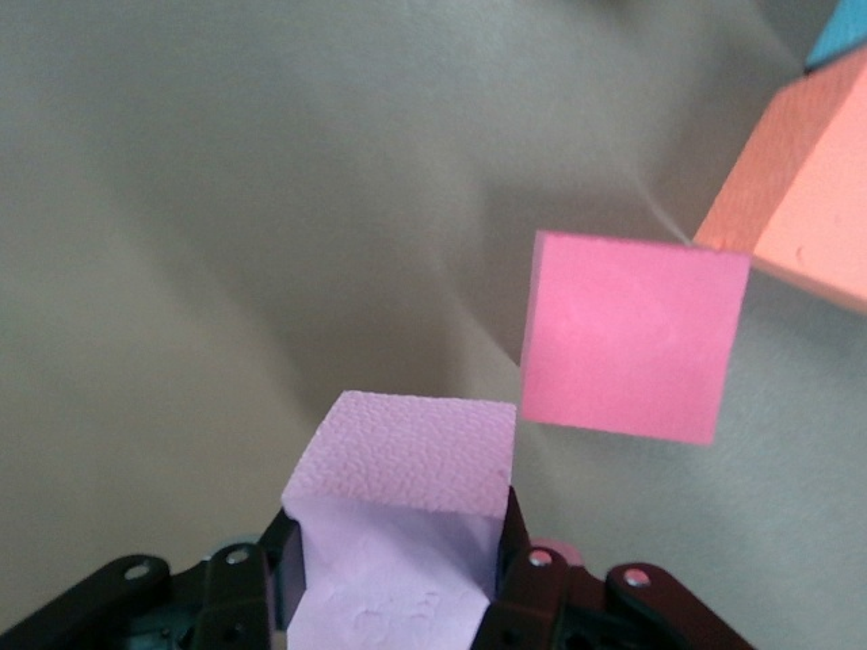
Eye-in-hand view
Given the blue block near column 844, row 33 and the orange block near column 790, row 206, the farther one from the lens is the blue block.
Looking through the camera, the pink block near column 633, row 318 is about 15.7 centimeters away.
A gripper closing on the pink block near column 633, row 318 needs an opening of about 6.0 centimeters.
